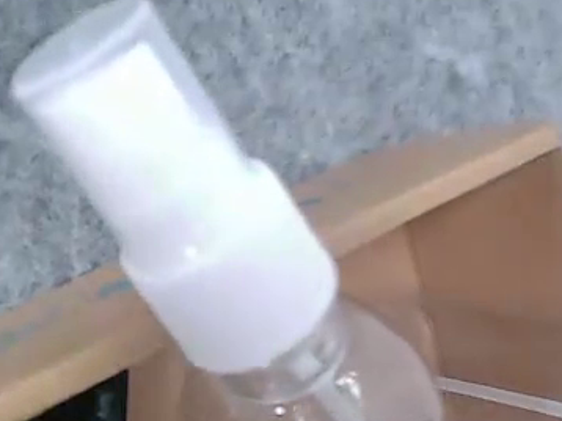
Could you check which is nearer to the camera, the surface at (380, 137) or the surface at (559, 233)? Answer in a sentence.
The surface at (559, 233) is closer to the camera.
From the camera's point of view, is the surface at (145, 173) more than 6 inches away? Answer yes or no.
No.
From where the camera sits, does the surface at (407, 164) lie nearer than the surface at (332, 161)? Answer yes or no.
Yes.
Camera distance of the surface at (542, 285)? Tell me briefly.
Around 7 inches.
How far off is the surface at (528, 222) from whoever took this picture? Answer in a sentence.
It's roughly 7 inches from the lens.
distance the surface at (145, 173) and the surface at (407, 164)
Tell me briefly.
4 inches
